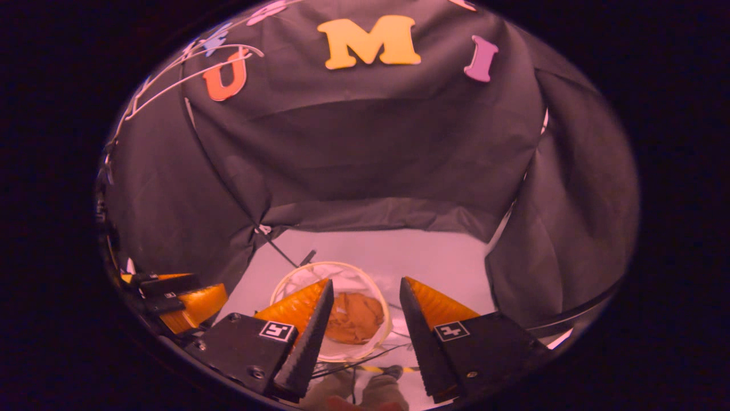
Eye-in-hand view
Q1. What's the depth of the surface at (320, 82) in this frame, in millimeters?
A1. Around 480 millimetres.

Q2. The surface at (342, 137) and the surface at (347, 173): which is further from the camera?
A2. The surface at (347, 173).

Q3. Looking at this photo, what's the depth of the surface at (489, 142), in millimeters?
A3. Around 696 millimetres.

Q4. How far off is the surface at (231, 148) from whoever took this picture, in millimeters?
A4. Around 630 millimetres.

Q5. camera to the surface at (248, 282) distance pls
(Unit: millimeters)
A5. Around 984 millimetres.

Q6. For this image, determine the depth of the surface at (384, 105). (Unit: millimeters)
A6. Around 576 millimetres.

